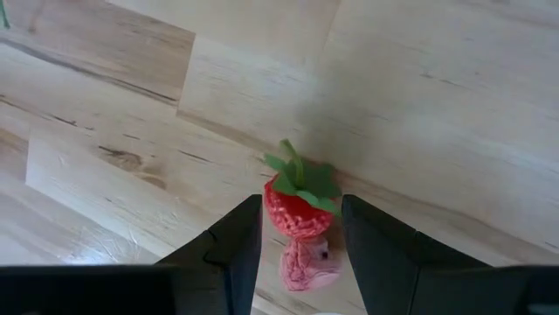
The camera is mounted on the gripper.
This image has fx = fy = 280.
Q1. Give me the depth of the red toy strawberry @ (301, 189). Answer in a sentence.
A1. The distance from the camera to the red toy strawberry @ (301, 189) is 12cm.

